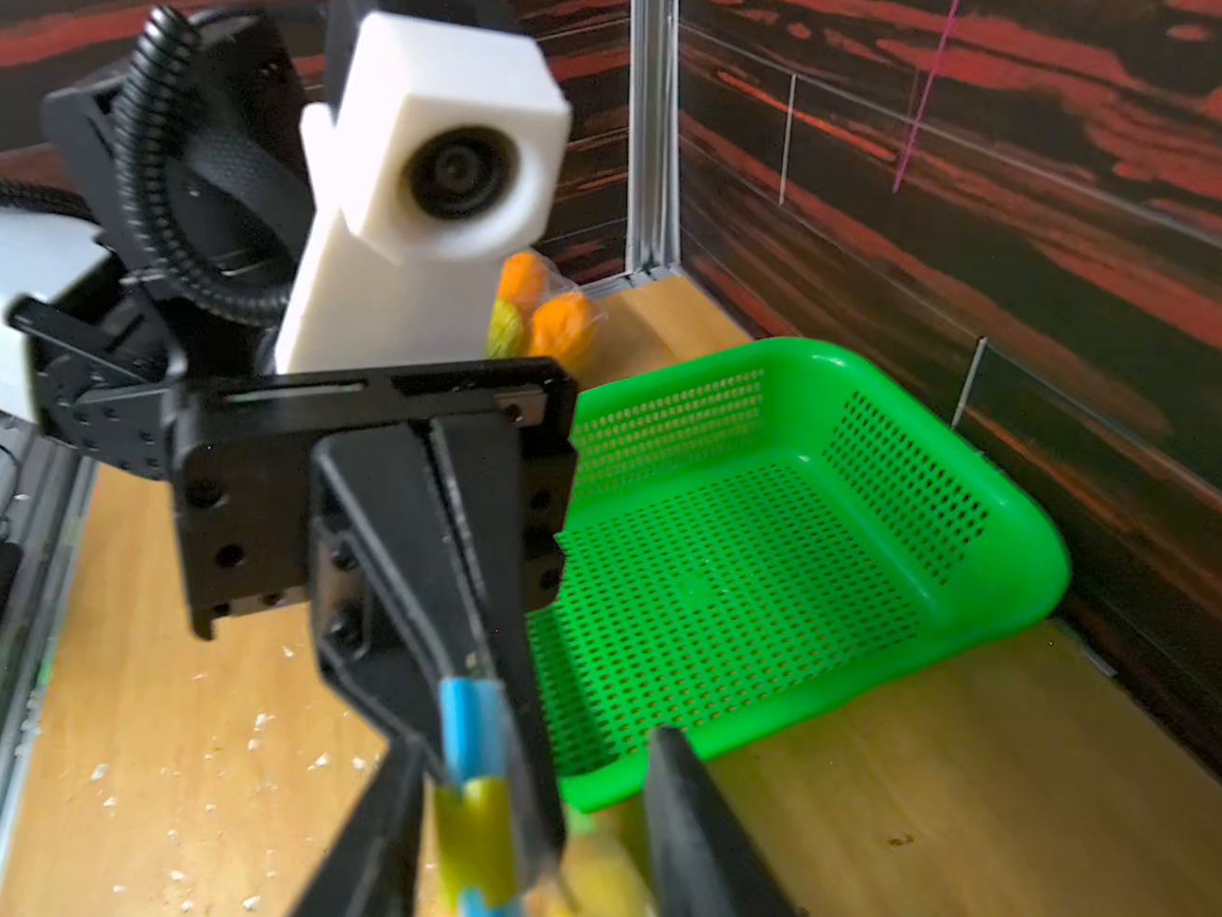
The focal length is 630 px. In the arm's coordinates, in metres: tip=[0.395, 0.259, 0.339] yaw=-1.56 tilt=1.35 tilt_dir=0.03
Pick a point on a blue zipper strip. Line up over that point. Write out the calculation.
Blue zipper strip: pixel (472, 726)
Where the gripper would land: (527, 786)
Error right in the picture ~ -0.008 m
Error up in the picture ~ 0.006 m
Picture right, in the arm's axes = (cos(yaw), sin(yaw)) = (cos(-1.56), sin(-1.56)) = (0.011, -1.000)
Picture up, in the arm's axes = (-sin(yaw), cos(yaw)) = (1.000, 0.011)
Move = error right * picture right + error up * picture up = -0.008 * (0.011, -1.000) + 0.006 * (1.000, 0.011) = (0.006, 0.008) m
Goal = tip + move = (0.395, 0.259) + (0.006, 0.008) = (0.401, 0.267) m
Distance to move = sqrt(0.006**2 + 0.008**2) = 0.010 m
Already lined up (within 0.02 m)? 0.010 < 0.02, so yes
